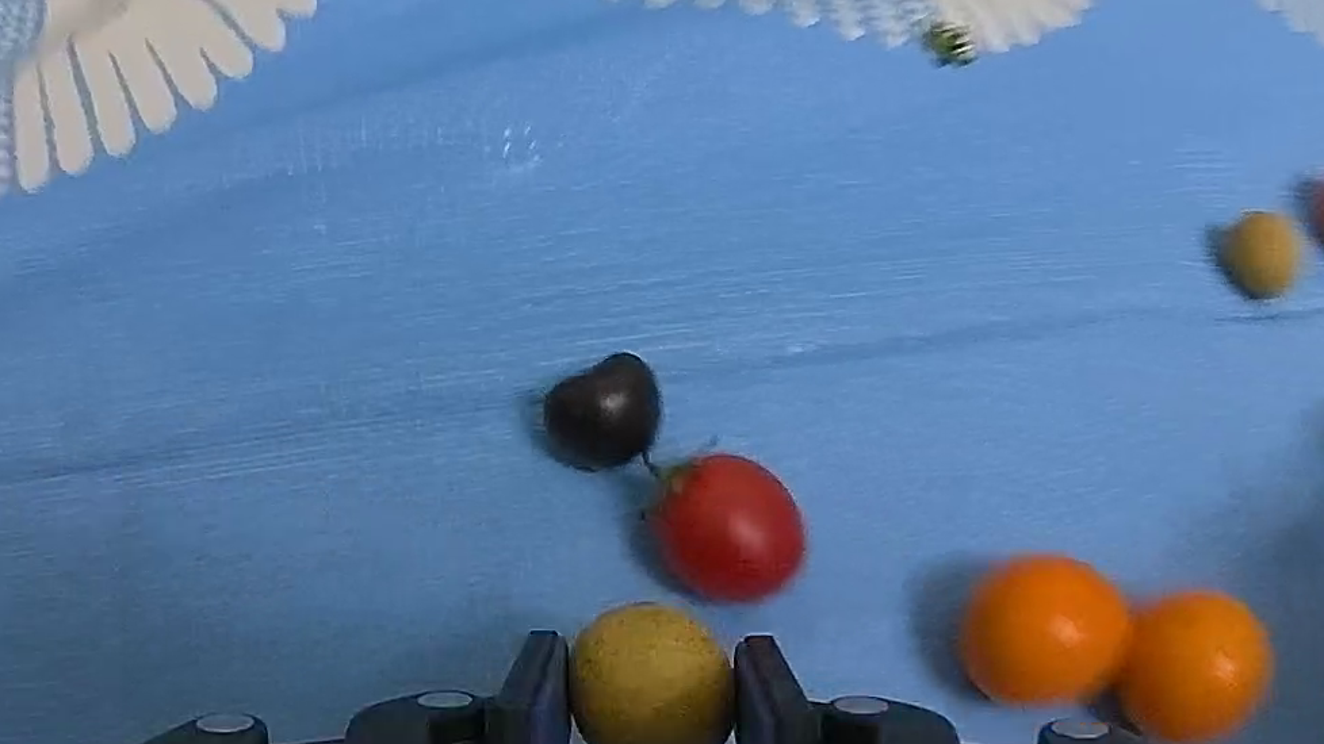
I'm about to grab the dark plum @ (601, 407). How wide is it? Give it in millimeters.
Probably around 28 millimeters.

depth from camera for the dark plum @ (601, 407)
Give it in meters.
Maybe 0.217 meters.

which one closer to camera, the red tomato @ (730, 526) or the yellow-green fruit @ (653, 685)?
The yellow-green fruit is nearer the lens.

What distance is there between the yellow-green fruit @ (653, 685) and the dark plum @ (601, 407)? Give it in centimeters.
Roughly 9.4 centimeters in a straight line.

